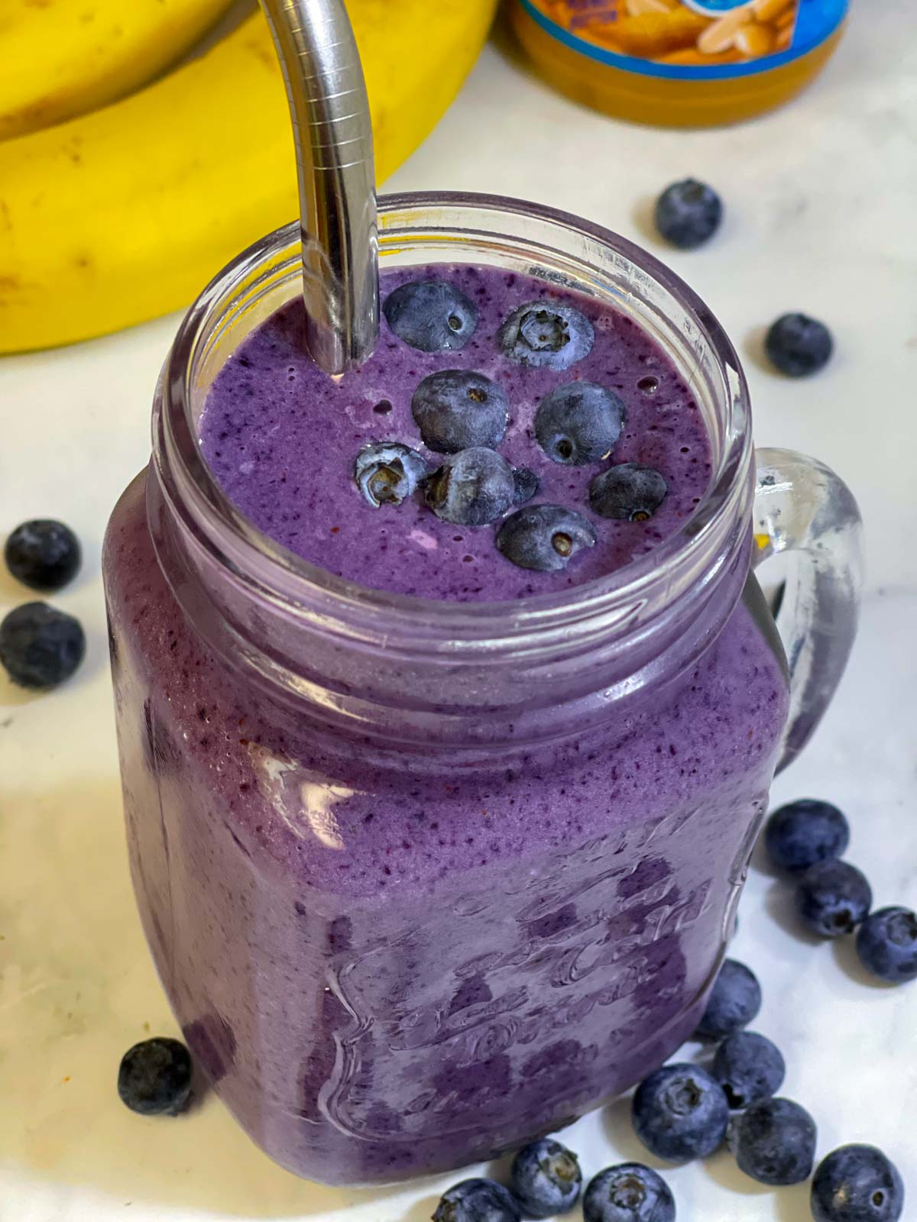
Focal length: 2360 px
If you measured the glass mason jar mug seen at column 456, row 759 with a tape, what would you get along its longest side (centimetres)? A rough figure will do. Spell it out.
twelve centimetres
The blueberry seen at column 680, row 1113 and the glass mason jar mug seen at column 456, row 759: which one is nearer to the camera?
the glass mason jar mug
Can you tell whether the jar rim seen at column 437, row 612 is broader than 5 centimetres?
yes
